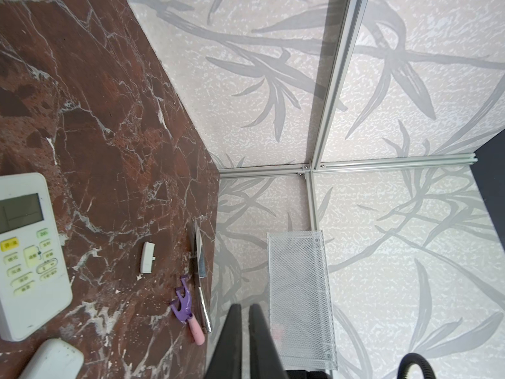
How far must the fingertips go to be at the white remote at (52, 367)?
241 millimetres
